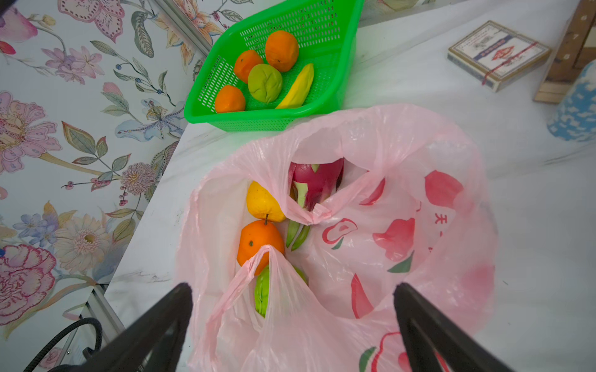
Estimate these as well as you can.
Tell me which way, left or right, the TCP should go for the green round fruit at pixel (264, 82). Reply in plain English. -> Compared with the jaws, the green round fruit at pixel (264, 82) is off to the left.
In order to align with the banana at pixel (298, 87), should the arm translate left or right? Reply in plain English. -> To bring the tool in line with the banana at pixel (298, 87), nudge it right.
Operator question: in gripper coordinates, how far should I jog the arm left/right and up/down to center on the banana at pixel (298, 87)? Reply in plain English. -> The in-plane displacement from the gripper axis to the banana at pixel (298, 87) amounts to 2.1 cm right and 5.0 cm up.
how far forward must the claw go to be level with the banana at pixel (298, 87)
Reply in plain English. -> Counting only the direction the gripper points, the banana at pixel (298, 87) is ahead of the jaw tips by 37.0 cm.
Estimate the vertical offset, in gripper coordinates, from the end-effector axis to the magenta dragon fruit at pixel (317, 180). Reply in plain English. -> The up/down move of the end effector in its own frame that lines it up with the magenta dragon fruit at pixel (317, 180) is 4.3 cm down.
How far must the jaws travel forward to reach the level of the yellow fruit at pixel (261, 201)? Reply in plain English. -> Projected onto the approach axis, the distance from the fingertips to the yellow fruit at pixel (261, 201) comes to 19.4 cm.
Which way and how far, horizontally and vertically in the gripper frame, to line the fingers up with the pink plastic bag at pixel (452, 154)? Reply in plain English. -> The alignment correction needed for the pink plastic bag at pixel (452, 154) in gripper coordinates is 13.8 cm right and 2.4 cm up.
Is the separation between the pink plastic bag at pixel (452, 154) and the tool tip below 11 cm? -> nope
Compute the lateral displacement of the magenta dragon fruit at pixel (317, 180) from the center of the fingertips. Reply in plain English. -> The sideways correction needed to align the end effector with the magenta dragon fruit at pixel (317, 180) is 4.0 cm right.
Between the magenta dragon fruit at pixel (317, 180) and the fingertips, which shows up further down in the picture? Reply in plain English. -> In the picture, the fingertips appear further down.
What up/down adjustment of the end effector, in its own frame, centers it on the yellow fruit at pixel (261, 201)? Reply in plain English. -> In the end effector's frame, the vertical correction needed to align with the yellow fruit at pixel (261, 201) is 7.9 cm down.
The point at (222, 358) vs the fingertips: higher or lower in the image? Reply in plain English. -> The point at (222, 358) is lower in the image.
